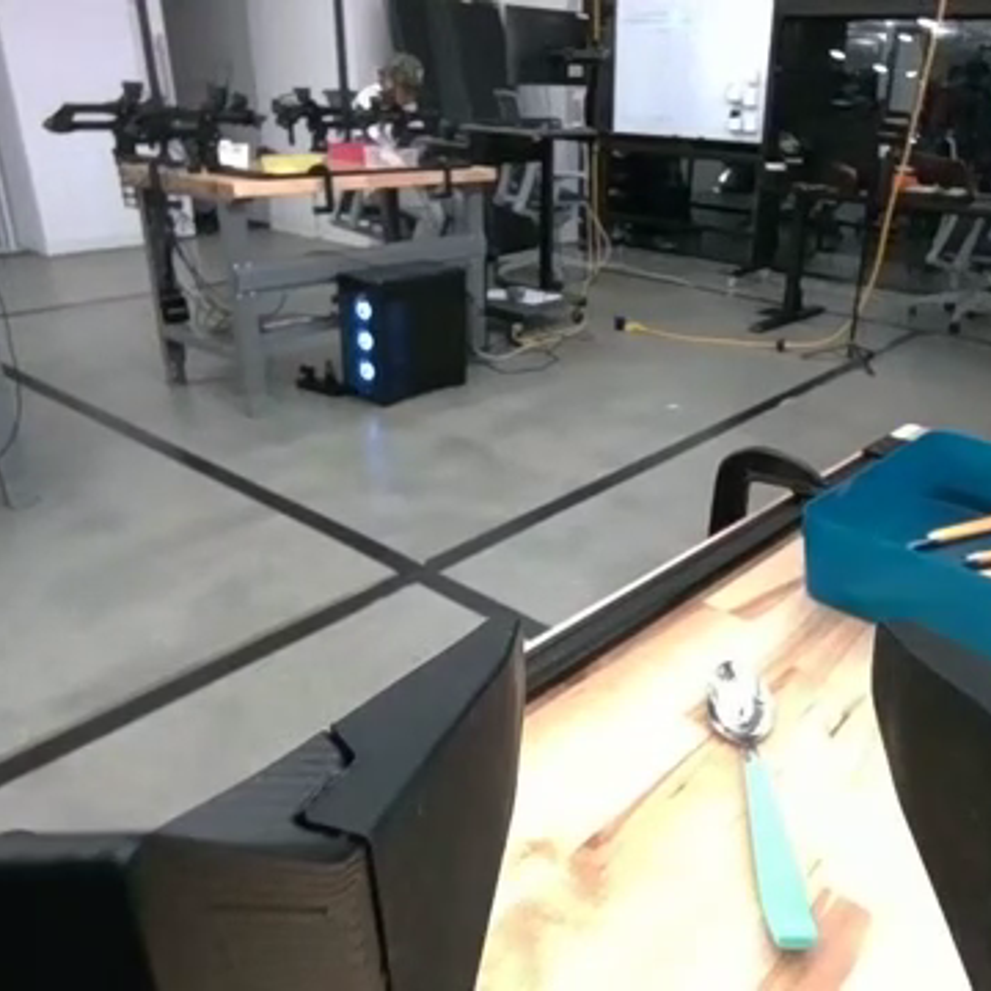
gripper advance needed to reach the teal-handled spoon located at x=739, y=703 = 34.0 centimeters
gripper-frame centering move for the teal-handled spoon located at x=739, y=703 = 5.7 centimeters right / 22.3 centimeters down
